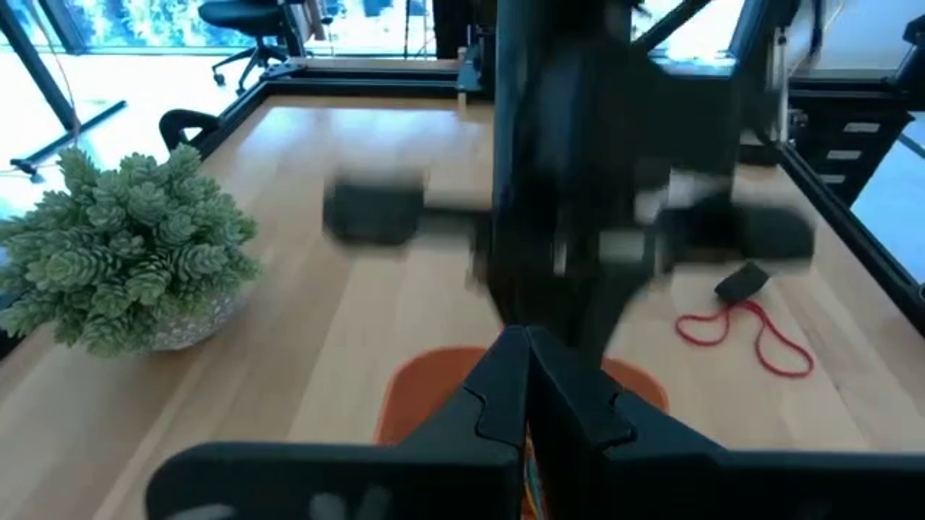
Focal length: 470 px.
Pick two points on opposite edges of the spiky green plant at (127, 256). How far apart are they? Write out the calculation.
True size ≈ 12.6 cm
Edge pixels: (125, 158), (130, 350)
Apparent size = sqrt((130 - 125)^2 + (350 - 158)^2) = 192 px
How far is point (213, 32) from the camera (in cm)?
311.2
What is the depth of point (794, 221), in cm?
17.3
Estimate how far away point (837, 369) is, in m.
0.342
